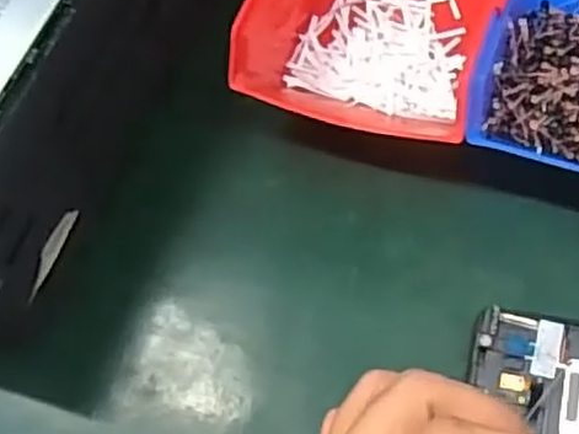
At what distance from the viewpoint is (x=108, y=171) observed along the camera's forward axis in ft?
1.30

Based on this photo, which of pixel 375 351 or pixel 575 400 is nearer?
pixel 575 400

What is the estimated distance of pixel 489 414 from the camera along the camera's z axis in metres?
0.24

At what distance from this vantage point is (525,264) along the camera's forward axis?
36.4 centimetres

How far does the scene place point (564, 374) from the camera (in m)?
0.31

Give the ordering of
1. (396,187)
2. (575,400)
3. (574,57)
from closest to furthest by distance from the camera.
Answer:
(575,400) → (574,57) → (396,187)

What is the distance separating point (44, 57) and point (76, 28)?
0.02 meters

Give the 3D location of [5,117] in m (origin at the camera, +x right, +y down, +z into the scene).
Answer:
(-0.109, -0.040, 0.334)

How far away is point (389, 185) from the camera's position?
0.40 meters

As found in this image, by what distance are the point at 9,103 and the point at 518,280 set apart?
0.23 metres

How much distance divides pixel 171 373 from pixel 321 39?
0.19m

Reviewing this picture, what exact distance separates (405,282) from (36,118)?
0.17 m

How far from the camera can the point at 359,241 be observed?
1.276 feet

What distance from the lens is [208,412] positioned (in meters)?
0.37

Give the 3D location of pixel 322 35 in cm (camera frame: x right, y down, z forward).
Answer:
(1.9, -9.9, 42.9)

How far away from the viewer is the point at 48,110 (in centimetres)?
35.4

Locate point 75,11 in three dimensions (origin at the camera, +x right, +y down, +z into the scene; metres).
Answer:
(-0.089, -0.088, 0.353)

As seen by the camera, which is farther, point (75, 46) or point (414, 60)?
point (414, 60)

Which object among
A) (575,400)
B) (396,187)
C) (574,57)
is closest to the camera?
(575,400)

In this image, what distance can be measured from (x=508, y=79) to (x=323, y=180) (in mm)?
108

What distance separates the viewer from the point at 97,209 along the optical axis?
39.7cm

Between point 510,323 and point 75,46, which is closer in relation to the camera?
point 510,323
